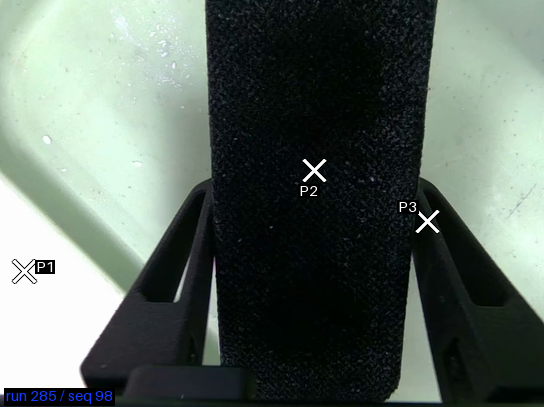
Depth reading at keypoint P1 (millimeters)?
149

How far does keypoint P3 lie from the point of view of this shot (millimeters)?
99

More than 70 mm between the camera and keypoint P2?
Yes.

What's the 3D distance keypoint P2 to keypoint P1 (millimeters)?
130

